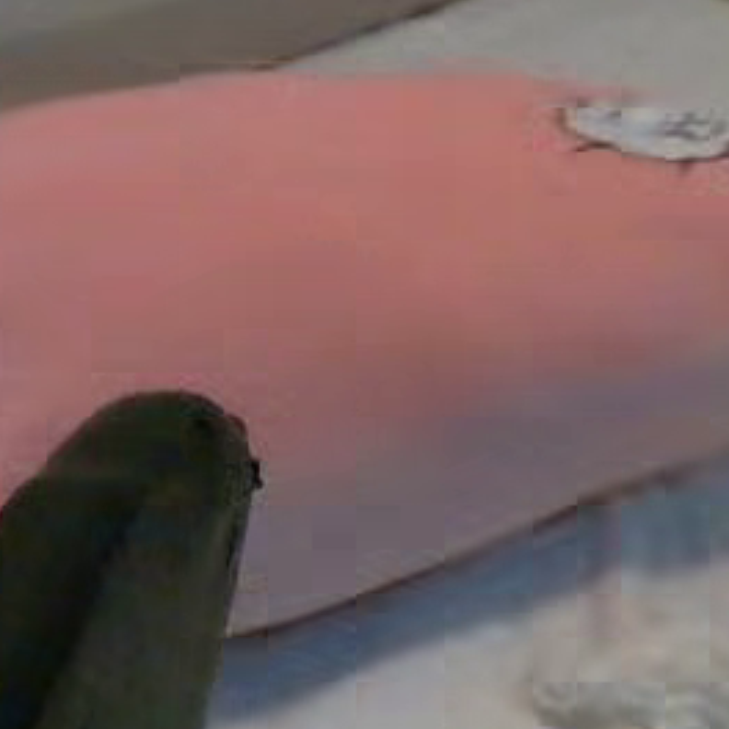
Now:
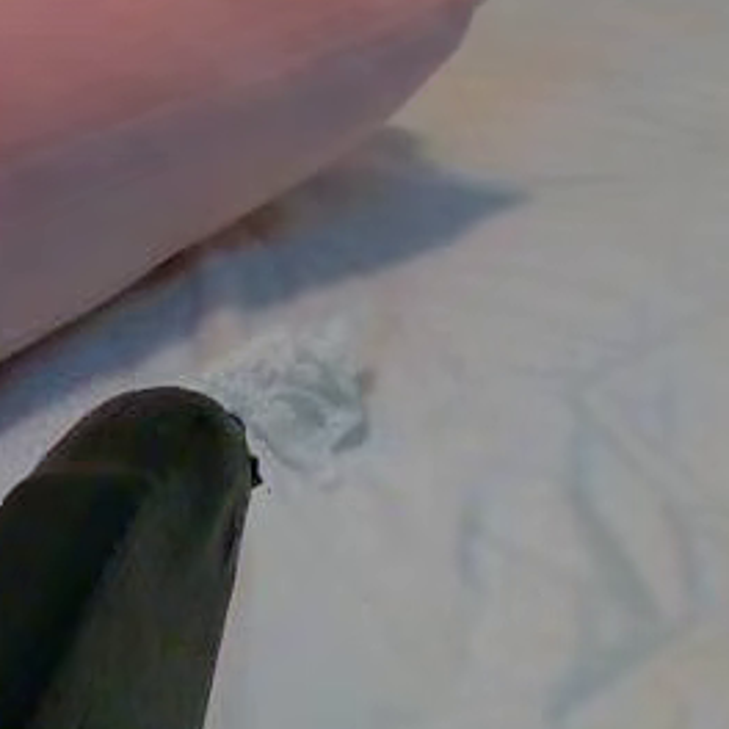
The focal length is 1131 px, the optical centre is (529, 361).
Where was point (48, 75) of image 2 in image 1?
[524, 319]
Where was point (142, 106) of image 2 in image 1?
[607, 361]
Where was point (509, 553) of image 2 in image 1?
out of view
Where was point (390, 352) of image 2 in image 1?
out of view
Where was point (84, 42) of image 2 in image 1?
[565, 289]
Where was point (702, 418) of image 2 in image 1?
out of view
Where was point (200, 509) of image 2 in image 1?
on the gripper
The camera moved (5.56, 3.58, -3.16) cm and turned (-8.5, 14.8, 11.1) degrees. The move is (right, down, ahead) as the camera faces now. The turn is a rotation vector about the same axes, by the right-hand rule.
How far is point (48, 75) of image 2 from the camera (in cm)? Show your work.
Same point in image 1: (524, 319)
Lens distortion: small
With the camera's turn undone = (524, 319) rotated by (8.5, -14.8, -11.1) degrees = (198, 175)
Shift in x = 198 - 48 = 150 px
Pixels from centre = 198 - 529 = -331 px
Depth = (focal length × move right - pixels from centre × move ahead) / shift = (1131 × 5.56 - (-331) × (-3.16)) / 150 = (6288.36 - 1045.96) / 150 = 5242.4 / 150 = 34.9 cm
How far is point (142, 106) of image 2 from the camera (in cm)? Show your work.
Same point in image 1: (607, 361)
Lens distortion: small
With the camera's turn undone = (607, 361) rotated by (8.5, -14.8, -11.1) degrees = (294, 204)
Shift in x = 294 - 142 = 152 px
Pixels from centre = 294 - 529 = -235 px
Depth = (focal length × move right - pixels from centre × move ahead) / shift = (1131 × 5.56 - (-235) × (-3.16)) / 152 = (6288.36 - 742.6) / 152 = 5545.76 / 152 = 36.5 cm
